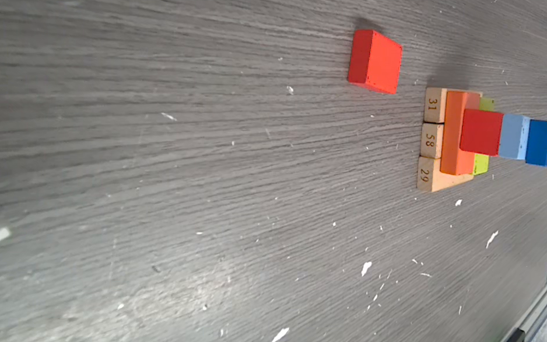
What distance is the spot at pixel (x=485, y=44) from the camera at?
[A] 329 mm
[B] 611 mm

A

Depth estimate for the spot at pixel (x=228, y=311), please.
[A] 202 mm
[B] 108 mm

A

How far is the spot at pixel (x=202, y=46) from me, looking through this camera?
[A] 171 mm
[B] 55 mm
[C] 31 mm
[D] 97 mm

A

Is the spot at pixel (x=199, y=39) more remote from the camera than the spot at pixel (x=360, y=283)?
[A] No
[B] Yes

A

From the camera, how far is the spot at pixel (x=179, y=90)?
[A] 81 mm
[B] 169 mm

B

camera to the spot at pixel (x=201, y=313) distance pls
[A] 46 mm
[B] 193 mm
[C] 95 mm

B

